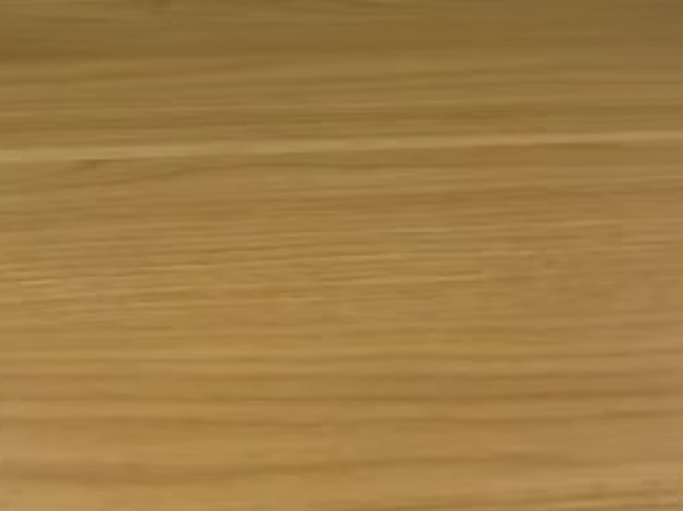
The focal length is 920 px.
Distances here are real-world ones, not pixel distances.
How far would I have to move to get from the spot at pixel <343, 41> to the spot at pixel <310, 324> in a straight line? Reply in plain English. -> Straight-line distance, the spot at pixel <343, 41> to the spot at pixel <310, 324>: 22.4 cm.
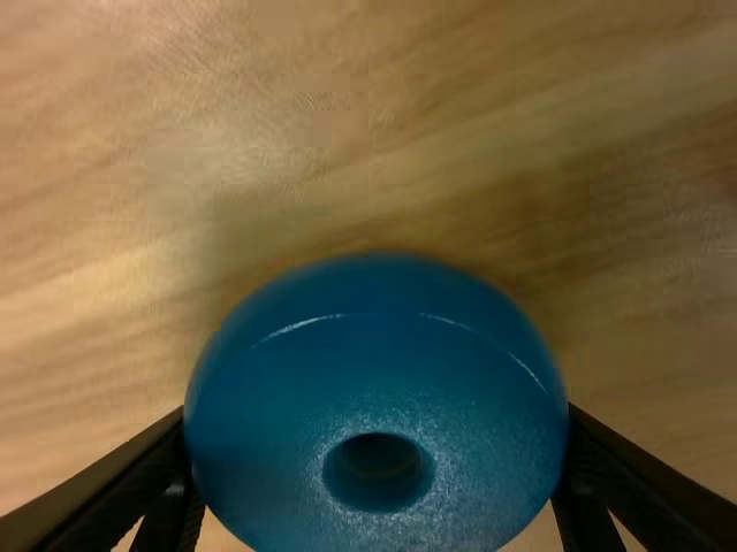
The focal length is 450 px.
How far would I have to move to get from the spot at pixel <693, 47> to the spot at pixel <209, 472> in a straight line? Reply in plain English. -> Straight-line distance, the spot at pixel <693, 47> to the spot at pixel <209, 472>: 10.7 cm.
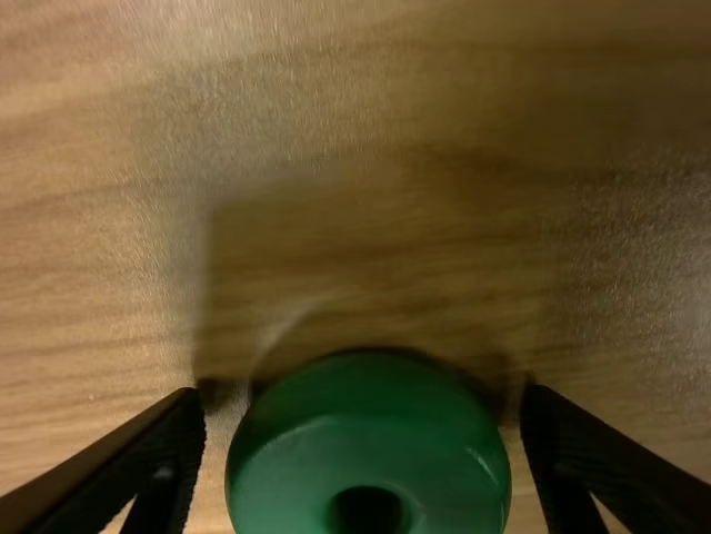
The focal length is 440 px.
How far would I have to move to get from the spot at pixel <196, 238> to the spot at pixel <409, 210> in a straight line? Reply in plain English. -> Straight-line distance, the spot at pixel <196, 238> to the spot at pixel <409, 210>: 4.0 cm.
